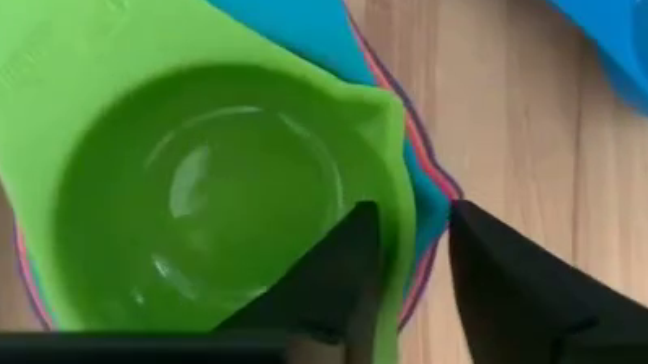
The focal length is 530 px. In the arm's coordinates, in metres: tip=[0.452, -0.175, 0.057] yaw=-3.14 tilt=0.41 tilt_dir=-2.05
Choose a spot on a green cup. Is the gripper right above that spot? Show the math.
Green cup: at (195, 184)
Where the gripper would land: (417, 233)
Error right in the image ≈ -0.047 m
Error up in the image ≈ 0.010 m
Image right, in the arm's axes = (cos(yaw), sin(yaw)) = (cos(-3.14), sin(-3.14)) = (-1.000, -0.002)
Image up, in the arm's axes = (-sin(yaw), cos(yaw)) = (0.002, -1.000)
Move = error right · image right + error up · image up = -0.047 · (-1.000, -0.002) + 0.010 · (0.002, -1.000) = (0.047, -0.010) m
Target = tip + move = (0.452, -0.175) + (0.047, -0.010) = (0.499, -0.185) m
Distance to move = √(0.047² + (-0.010)²) = 0.048 m
Lined up (within 0.02 m)? 0.048 ≥ 0.02, so no
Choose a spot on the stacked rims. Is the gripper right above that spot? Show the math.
Stacked rims: at (409, 198)
Where the gripper would land: (417, 233)
Error right in the image ≈ -0.003 m
Error up in the image ≈ 0.008 m
Image right, in the arm's axes = (cos(yaw), sin(yaw)) = (cos(-3.14), sin(-3.14)) = (-1.000, -0.002)
Image up, in the arm's axes = (-sin(yaw), cos(yaw)) = (0.002, -1.000)
Move = error right · image right + error up · image up = -0.003 · (-1.000, -0.002) + 0.008 · (0.002, -1.000) = (0.003, -0.008) m
Target = tip + move = (0.452, -0.175) + (0.003, -0.008) = (0.455, -0.183) m
Distance to move = √(0.003² + (-0.008)²) = 0.009 m
Lined up (within 0.02 m)? 0.009 < 0.02, so yes
